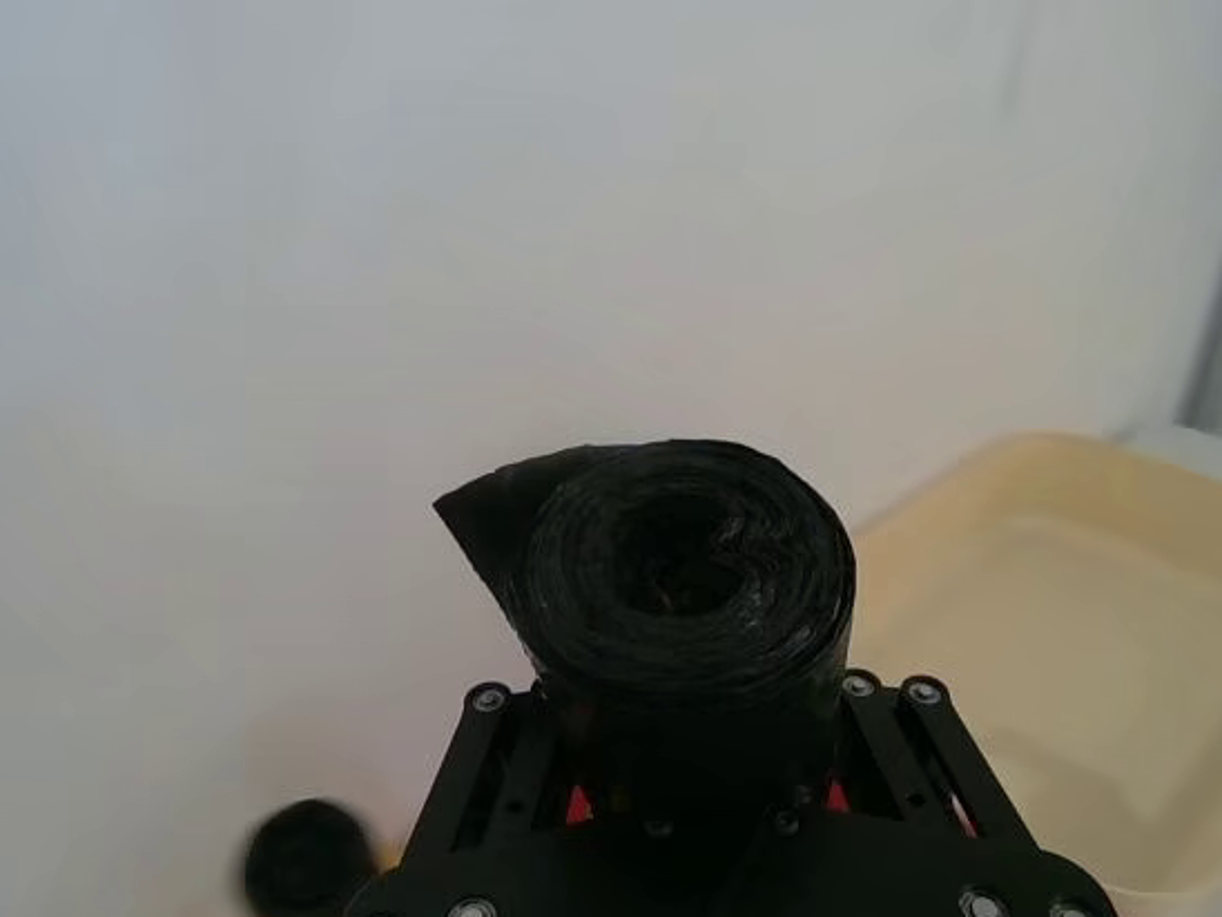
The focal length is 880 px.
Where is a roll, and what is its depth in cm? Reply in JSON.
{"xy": [670, 581], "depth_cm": 12.8}
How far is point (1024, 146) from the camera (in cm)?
51.9
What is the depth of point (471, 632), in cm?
36.4
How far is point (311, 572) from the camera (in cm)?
29.8
